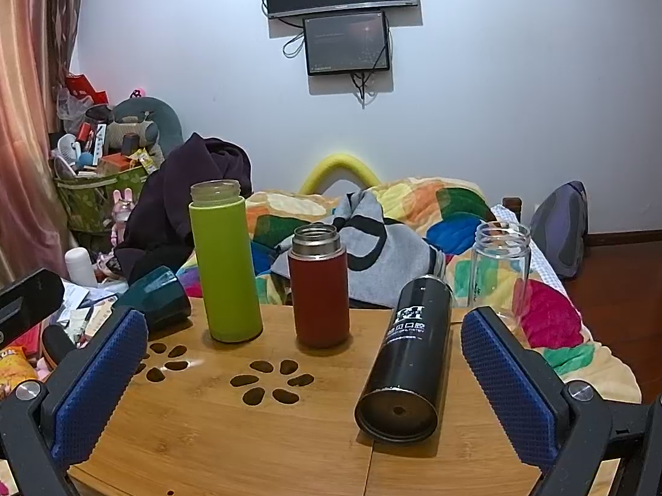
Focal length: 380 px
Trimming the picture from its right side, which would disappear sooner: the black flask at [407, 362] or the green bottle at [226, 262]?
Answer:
the black flask
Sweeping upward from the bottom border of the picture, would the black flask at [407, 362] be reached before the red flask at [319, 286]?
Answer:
yes
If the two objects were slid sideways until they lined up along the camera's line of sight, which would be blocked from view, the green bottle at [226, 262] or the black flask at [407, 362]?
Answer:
the green bottle
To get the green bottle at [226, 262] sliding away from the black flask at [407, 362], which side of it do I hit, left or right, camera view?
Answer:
right
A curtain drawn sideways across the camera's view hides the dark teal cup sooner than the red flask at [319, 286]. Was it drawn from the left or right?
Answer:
left
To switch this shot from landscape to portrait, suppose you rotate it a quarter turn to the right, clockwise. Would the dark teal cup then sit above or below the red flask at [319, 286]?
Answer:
above
